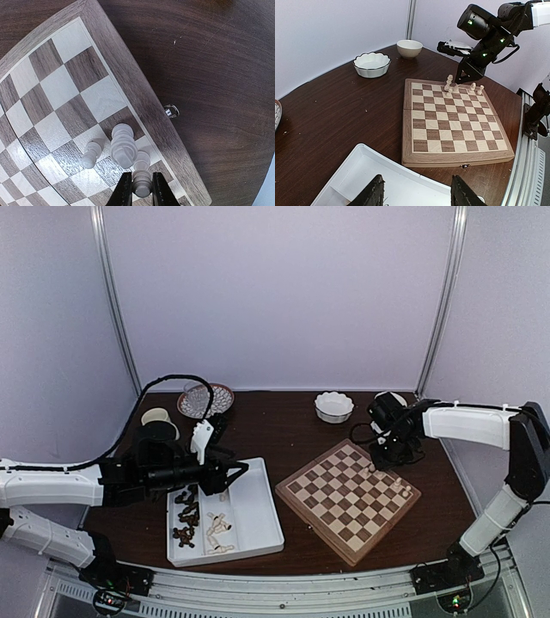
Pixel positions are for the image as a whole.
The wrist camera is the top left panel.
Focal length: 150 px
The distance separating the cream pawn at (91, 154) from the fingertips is 4 cm.
